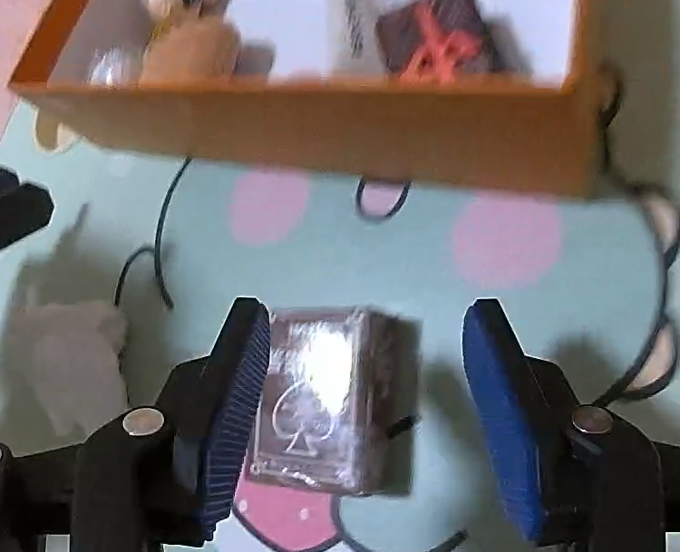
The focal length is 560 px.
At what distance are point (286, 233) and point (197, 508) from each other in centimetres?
13.9

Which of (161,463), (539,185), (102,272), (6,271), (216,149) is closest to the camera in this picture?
(161,463)

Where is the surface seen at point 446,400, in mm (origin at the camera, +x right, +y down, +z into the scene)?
(31, 38, 163)

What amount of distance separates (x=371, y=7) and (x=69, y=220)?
18.2cm

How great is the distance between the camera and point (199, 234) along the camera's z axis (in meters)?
0.222

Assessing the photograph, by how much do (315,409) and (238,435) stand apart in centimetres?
6.6

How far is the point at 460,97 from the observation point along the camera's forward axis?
11.8cm

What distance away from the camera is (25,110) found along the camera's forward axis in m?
0.326

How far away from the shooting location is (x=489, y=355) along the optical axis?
0.101 metres

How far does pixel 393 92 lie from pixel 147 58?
151mm

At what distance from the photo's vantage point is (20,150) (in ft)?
1.022

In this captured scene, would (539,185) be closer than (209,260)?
Yes

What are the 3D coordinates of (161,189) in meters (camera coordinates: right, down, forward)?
(-0.080, -0.036, 0.239)

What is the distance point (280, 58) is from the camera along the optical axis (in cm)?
23.0

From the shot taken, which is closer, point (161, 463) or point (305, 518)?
point (161, 463)

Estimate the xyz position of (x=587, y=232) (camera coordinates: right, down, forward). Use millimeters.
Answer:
(75, -11, 158)

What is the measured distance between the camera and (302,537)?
16.9cm

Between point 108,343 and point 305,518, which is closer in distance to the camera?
point 305,518

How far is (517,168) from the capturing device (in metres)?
0.150

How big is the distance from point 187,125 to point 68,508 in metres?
0.145

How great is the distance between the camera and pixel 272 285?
20.0 cm

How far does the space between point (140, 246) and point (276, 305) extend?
7.9cm

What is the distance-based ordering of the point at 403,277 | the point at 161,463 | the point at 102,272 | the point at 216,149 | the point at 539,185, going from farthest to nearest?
the point at 102,272
the point at 216,149
the point at 403,277
the point at 539,185
the point at 161,463
